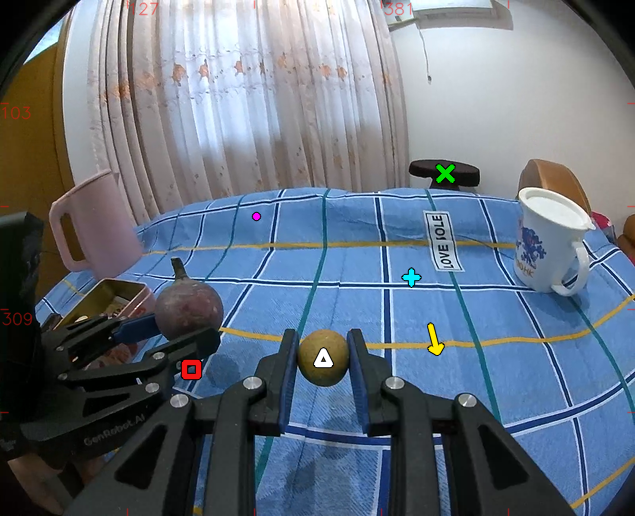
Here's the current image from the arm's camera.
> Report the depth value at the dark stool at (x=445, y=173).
1559 mm or so.
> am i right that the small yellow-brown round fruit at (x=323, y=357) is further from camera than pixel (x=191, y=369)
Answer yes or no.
no
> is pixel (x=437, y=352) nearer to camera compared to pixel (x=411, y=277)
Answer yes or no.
yes
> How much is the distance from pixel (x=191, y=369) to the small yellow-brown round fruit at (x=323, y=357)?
Just about 149 mm.
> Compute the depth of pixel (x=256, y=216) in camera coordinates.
Around 370 mm.
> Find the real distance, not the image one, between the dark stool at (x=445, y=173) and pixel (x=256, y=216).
I'd say 1718 mm.
